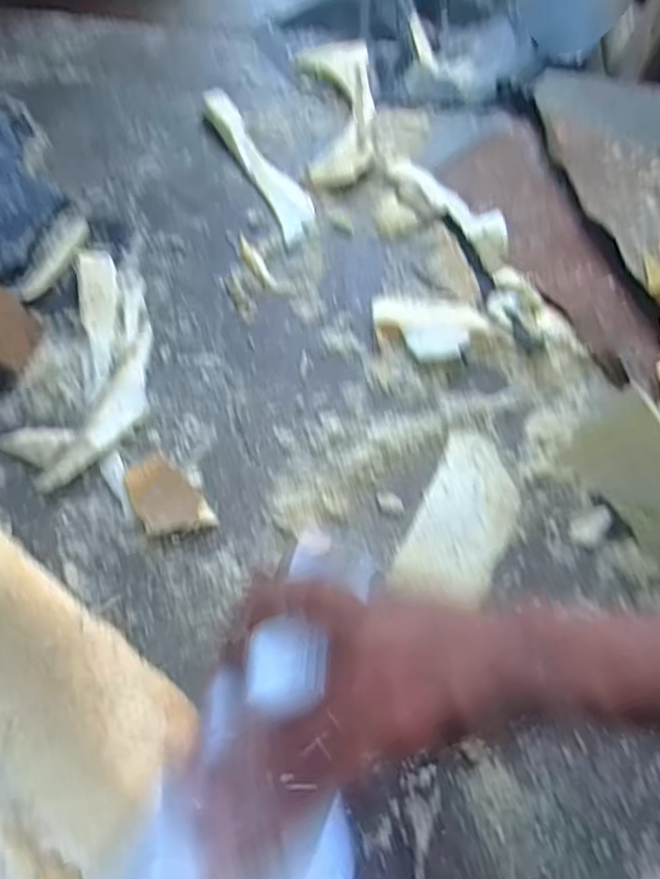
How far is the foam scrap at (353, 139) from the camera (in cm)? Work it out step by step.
Opposite edges: (331, 42), (346, 187)
Physical span ≈ 17.3 cm
Span in the image = sqrt((346 - 331)^2 + (187 - 42)^2) = 146 px
Focal length ≈ 650 px
Depth = focal length * physical span / span in the image = 650 * 17.3 / 146 = 77.0 cm
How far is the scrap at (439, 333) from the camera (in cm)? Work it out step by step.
Opposite edges: (373, 325), (491, 334)
Physical span ≈ 11.9 cm
Span in the image = sqrt((491 - 373)^2 + (334 - 325)^2) = 118 px
Depth = focal length * physical span / span in the image = 650 * 11.9 / 118 = 65.6 cm
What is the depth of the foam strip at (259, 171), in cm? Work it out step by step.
Opposite edges: (214, 88), (305, 233)
Physical span ≈ 19.6 cm
Span in the image = sqrt((305 - 214)^2 + (233 - 88)^2) = 171 px
Depth = focal length * physical span / span in the image = 650 * 19.6 / 171 = 74.5 cm
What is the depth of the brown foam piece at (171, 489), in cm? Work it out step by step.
Opposite edges: (150, 454), (195, 531)
Physical span ≈ 7.8 cm
Span in the image = sqrt((195 - 150)^2 + (531 - 454)^2) = 89 px
Depth = focal length * physical span / span in the image = 650 * 7.8 / 89 = 57.0 cm
